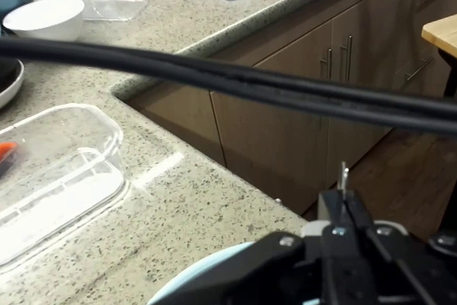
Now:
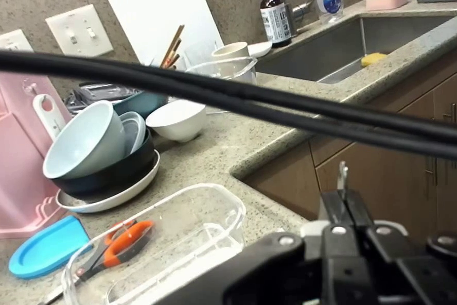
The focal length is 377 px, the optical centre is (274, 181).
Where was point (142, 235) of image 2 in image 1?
[2, 158]
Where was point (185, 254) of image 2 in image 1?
[54, 180]
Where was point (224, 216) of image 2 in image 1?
[103, 140]
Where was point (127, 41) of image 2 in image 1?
out of view
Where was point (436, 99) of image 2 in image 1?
[335, 29]
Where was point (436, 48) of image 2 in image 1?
out of view
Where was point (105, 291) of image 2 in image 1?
out of view
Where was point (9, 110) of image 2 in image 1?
out of view
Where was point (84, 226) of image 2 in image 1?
out of view
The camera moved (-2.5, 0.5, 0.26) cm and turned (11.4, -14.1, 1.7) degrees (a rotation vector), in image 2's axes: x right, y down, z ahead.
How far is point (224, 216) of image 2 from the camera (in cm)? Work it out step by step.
In image 1: (103, 140)
Lens distortion: small
Without the rotation = (103, 140) rotated by (-11.4, 14.1, -1.7) degrees = (206, 219)
Parallax in x = 206 - 224 = -18 px
Pixels from centre = 206 - 274 = -68 px
Depth = (focal length × move right - pixels from centre × move ahead) / parallax = (377 × (-2.5) - (-68) × 0.26) / (-18) = (-942.5 - (-17.68)) / (-18) = -924.82 / (-18) = 51.4 cm
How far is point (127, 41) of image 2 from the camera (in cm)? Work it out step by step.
In image 1: out of view, so can't triangulate
Estimated depth ≈ 101.5 cm
